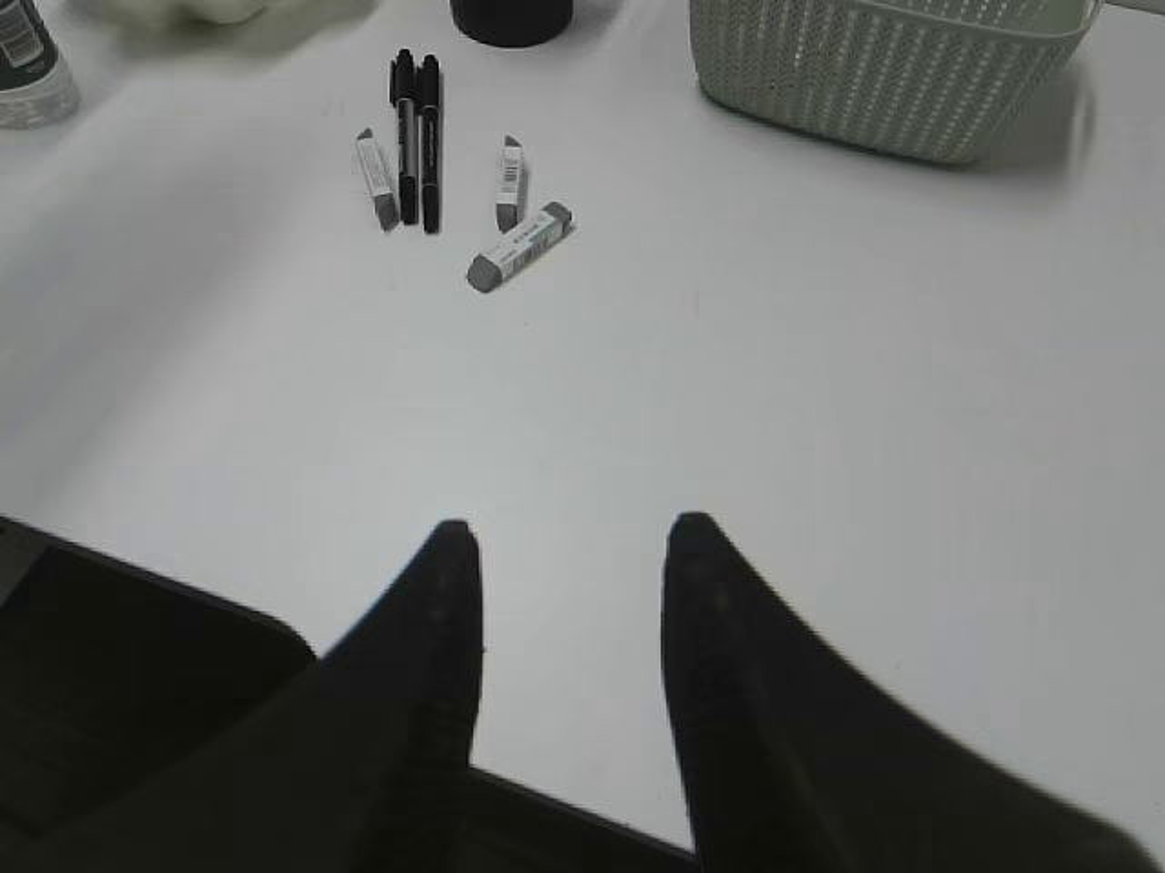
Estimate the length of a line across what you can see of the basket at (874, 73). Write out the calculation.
Real size ~ 17.5 cm
Opposite edges: (699, 82), (1049, 82)
Apparent size = 1049 - 699 = 350 px
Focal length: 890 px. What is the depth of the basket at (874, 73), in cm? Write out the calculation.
Distance from the camera = focal length * real size / apparent size = 890 * 17.5 / 350 = 44.5 cm
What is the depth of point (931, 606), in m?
0.34
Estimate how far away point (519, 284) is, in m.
0.43
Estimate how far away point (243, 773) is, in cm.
6.5
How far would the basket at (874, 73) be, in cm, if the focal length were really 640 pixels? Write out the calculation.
Distance from the camera = focal length * real size / apparent size = 640 * 17.5 / 350 = 32.0 cm
